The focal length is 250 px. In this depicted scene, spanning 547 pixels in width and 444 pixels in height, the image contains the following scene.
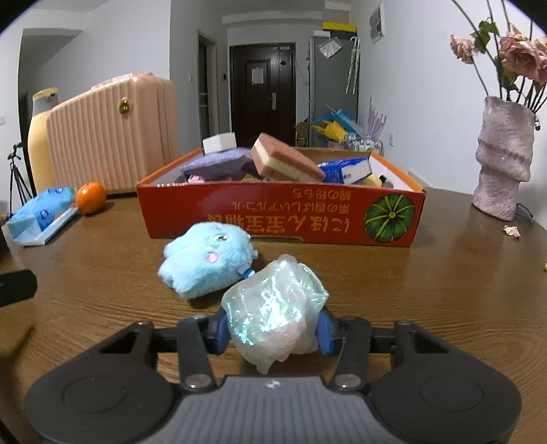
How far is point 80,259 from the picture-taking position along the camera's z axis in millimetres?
258

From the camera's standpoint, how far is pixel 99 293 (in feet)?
0.68

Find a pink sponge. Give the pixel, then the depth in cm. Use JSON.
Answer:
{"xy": [285, 164], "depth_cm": 26.0}

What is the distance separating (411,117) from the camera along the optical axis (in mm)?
1206

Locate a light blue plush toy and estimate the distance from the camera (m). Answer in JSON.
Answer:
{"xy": [207, 260], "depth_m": 0.199}

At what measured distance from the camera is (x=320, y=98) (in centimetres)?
250.2

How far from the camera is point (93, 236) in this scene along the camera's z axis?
12.19 inches

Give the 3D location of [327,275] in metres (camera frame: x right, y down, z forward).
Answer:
(0.050, 0.027, 0.234)

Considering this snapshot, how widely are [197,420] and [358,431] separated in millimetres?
33

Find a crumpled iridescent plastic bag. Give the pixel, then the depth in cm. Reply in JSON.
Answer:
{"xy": [275, 311], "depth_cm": 11.8}

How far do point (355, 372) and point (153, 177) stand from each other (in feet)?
1.04

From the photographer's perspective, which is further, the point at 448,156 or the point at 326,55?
the point at 326,55

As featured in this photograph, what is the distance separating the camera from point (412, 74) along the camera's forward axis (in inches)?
42.13

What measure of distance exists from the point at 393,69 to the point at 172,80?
216.8 centimetres

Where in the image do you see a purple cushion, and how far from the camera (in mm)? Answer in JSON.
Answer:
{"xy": [219, 166], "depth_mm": 290}

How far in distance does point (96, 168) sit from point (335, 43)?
2.91 meters

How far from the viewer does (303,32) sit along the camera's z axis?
3.27m

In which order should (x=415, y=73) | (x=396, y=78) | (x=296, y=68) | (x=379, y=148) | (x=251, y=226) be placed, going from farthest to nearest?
(x=296, y=68) → (x=379, y=148) → (x=396, y=78) → (x=415, y=73) → (x=251, y=226)

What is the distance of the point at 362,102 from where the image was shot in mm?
2279

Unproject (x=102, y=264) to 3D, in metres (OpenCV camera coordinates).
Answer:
(-0.201, 0.021, 0.248)

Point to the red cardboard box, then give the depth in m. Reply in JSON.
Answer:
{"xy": [280, 215], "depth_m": 0.267}

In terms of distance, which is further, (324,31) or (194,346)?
(324,31)
